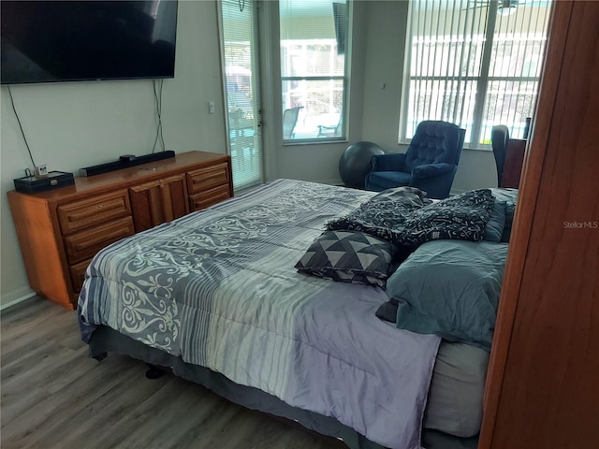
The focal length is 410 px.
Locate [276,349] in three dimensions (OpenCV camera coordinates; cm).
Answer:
(-9, 46, 152)

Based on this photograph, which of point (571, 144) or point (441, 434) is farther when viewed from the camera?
point (441, 434)

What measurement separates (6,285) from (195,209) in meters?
1.42

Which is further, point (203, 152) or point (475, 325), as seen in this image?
point (203, 152)

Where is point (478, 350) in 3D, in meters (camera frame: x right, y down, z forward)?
(0.55, 0.39, 1.26)

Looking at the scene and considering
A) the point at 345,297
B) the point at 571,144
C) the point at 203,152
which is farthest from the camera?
the point at 203,152

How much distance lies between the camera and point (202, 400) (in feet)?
6.23

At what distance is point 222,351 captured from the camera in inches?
64.1

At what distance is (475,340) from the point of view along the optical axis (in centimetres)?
127

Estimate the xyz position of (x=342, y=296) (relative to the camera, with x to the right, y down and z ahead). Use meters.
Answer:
(0.16, 0.27, 1.54)

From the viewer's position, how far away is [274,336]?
1525 mm

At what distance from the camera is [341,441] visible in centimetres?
165

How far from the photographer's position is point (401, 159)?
14.8 feet

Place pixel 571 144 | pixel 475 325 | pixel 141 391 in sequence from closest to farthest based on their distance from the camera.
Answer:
pixel 571 144 < pixel 475 325 < pixel 141 391

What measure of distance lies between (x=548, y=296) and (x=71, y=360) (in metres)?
2.28

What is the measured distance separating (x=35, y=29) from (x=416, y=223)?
2.59 meters

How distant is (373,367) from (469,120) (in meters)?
4.09

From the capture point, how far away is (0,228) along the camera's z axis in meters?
2.65

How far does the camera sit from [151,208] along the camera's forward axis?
10.1 feet

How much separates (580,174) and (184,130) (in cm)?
370

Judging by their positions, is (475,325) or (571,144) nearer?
(571,144)

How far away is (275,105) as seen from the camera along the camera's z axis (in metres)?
4.83

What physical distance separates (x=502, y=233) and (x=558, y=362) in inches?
34.4
